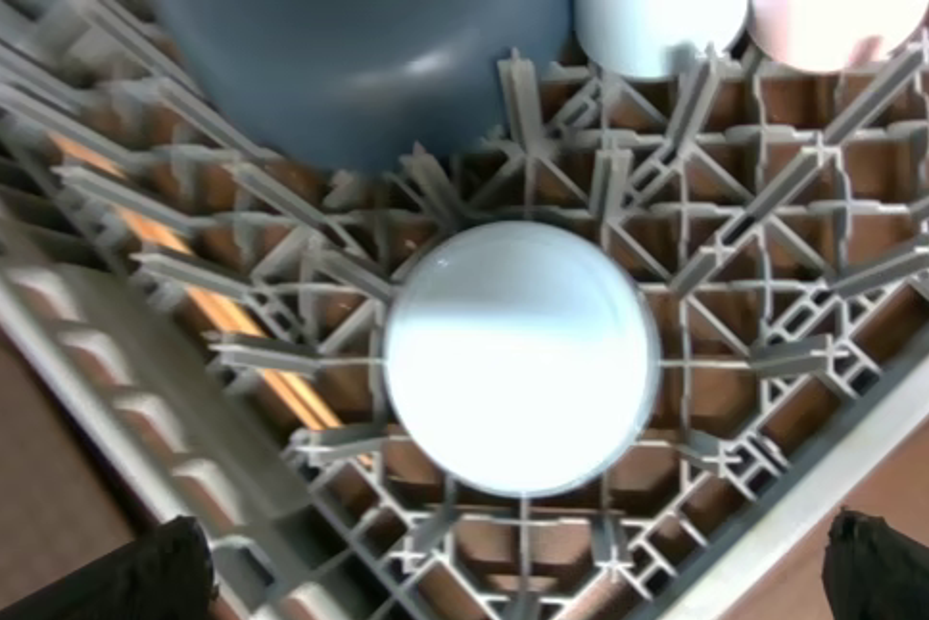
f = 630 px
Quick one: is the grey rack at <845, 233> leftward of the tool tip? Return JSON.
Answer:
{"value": false}
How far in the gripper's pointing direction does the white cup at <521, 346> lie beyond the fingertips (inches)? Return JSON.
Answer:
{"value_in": 5.3}
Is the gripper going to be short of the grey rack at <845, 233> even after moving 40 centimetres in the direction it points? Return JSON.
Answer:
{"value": false}
